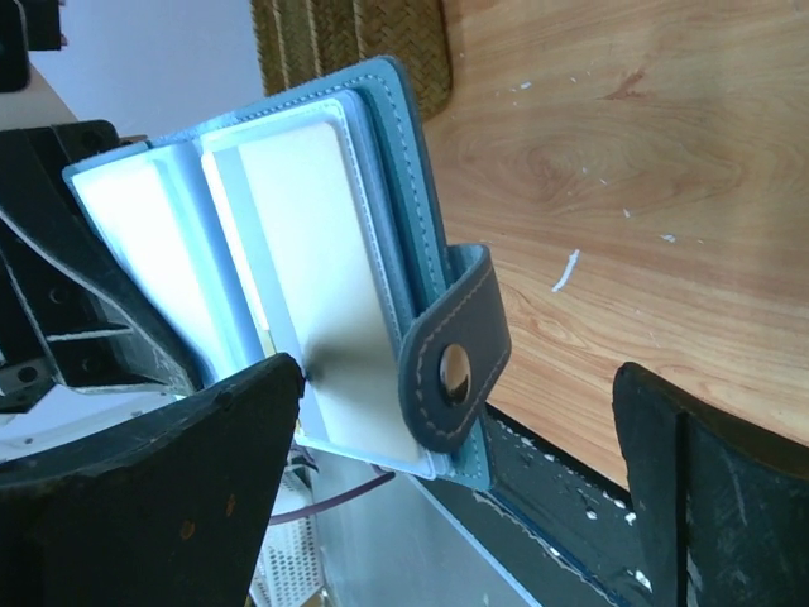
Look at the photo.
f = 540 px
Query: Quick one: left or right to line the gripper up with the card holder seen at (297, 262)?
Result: left
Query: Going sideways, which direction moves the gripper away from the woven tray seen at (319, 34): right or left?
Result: right
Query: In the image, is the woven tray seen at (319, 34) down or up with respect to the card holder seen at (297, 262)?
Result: up
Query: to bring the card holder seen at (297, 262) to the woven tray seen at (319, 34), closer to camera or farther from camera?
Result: farther
